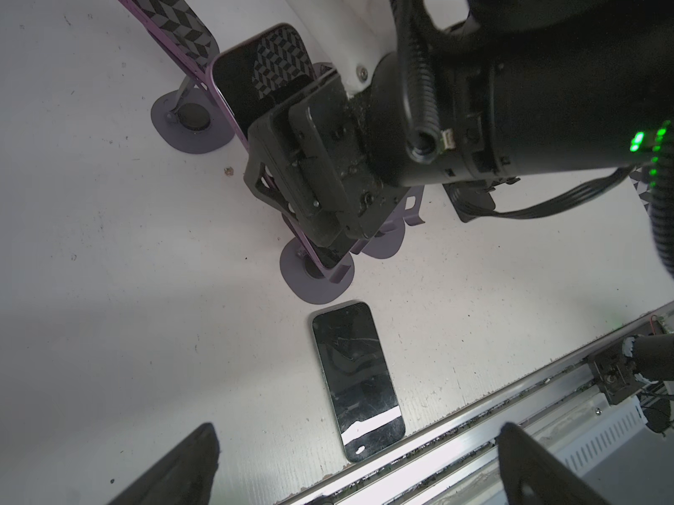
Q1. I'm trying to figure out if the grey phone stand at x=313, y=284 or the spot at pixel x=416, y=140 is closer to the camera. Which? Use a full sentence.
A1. Out of the grey phone stand at x=313, y=284 and the spot at pixel x=416, y=140, closest to the camera is the spot at pixel x=416, y=140.

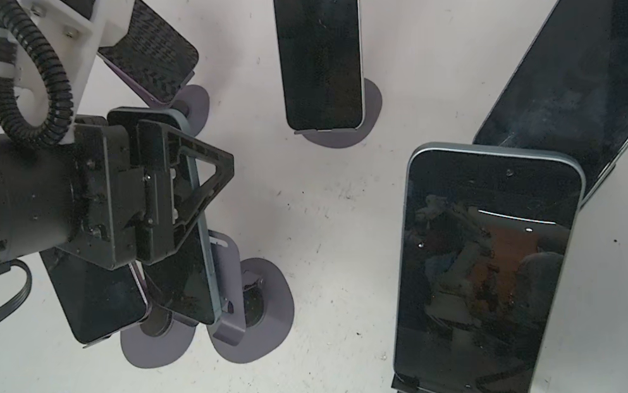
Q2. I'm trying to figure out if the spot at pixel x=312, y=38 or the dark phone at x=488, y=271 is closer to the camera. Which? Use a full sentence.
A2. Out of the spot at pixel x=312, y=38 and the dark phone at x=488, y=271, closest to the camera is the dark phone at x=488, y=271.

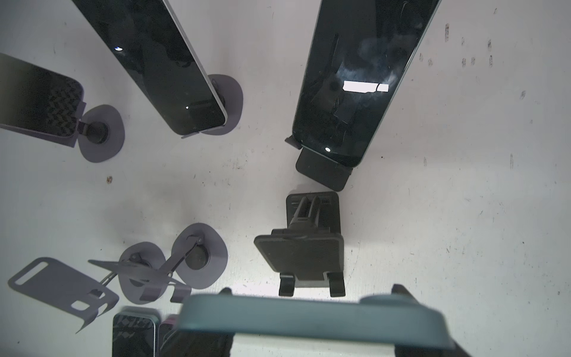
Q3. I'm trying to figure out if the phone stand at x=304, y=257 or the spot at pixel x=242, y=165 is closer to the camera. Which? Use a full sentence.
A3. Out of the phone stand at x=304, y=257 and the spot at pixel x=242, y=165, closest to the camera is the phone stand at x=304, y=257.

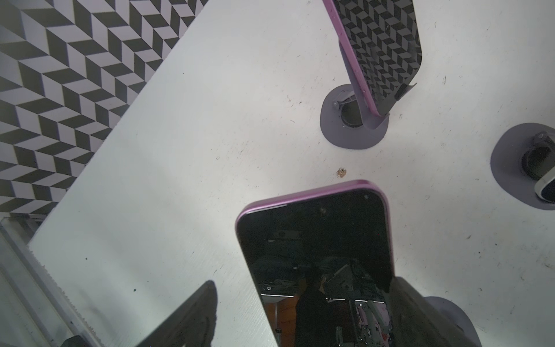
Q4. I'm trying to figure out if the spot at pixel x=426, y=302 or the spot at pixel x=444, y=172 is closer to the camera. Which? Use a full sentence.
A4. Out of the spot at pixel x=426, y=302 and the spot at pixel x=444, y=172, closest to the camera is the spot at pixel x=426, y=302.

